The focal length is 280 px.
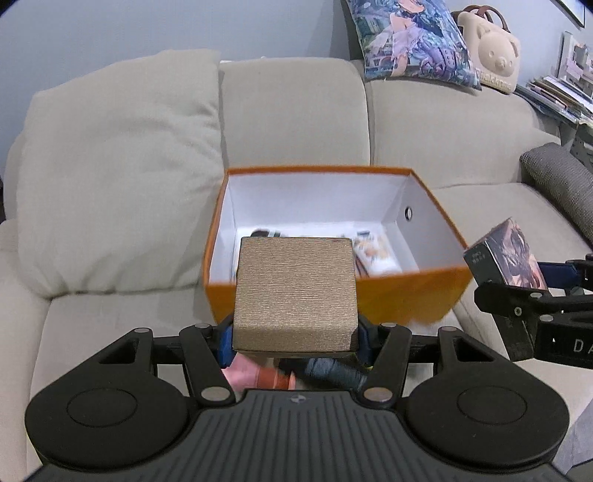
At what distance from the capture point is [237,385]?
24.2 centimetres

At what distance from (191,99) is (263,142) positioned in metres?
0.171

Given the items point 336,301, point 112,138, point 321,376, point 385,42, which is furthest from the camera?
point 385,42

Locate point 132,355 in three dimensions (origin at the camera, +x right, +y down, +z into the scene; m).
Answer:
(-0.059, 0.037, 0.079)

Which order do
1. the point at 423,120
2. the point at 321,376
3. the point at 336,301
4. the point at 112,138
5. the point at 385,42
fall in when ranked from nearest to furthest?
the point at 336,301
the point at 321,376
the point at 112,138
the point at 385,42
the point at 423,120

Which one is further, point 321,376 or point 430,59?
point 430,59

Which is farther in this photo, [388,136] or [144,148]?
[388,136]

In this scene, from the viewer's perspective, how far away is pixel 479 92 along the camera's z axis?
0.545 metres

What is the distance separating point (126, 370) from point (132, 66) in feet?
1.639

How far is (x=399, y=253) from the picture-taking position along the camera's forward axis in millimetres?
416

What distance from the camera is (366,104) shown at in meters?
0.521

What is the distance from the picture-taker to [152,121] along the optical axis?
33.9cm

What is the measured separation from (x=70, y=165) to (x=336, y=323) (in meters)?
0.451

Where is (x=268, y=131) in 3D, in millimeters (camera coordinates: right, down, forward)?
(-57, -227, 495)

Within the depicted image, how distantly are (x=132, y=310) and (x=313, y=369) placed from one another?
0.271m

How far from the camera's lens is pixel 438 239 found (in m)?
0.337

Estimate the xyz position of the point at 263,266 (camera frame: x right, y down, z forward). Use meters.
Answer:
(-0.015, 0.008, 0.120)

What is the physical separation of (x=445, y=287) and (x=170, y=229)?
0.352m

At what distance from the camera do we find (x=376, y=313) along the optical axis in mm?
284

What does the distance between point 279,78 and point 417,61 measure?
1.034 ft

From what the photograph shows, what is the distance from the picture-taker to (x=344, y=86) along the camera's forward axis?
1.642ft

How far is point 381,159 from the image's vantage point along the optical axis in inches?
22.27

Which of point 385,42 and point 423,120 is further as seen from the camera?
point 423,120
